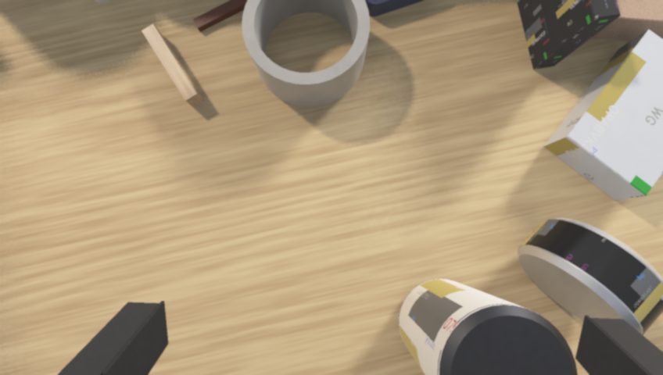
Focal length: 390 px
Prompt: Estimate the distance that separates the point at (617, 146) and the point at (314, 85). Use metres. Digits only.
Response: 0.23

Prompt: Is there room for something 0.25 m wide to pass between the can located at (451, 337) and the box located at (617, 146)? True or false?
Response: False.

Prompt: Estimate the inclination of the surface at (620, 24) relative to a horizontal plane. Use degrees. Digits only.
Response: 90

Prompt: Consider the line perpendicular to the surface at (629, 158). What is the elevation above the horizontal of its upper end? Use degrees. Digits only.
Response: 90

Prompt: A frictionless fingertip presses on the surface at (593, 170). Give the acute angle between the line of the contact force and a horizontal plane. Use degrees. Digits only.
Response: 0

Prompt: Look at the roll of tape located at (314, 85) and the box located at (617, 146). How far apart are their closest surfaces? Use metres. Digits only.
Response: 0.16

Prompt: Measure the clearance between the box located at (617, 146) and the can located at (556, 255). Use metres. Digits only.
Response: 0.06

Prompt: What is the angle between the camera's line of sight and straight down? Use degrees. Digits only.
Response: 7

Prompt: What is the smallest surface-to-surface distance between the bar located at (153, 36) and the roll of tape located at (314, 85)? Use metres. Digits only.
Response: 0.05

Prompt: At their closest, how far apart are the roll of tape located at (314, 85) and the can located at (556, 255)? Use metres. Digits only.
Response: 0.18

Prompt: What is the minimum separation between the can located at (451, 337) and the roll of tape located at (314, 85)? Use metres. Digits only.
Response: 0.16

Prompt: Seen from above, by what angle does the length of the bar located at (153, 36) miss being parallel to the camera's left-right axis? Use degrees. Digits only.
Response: 57

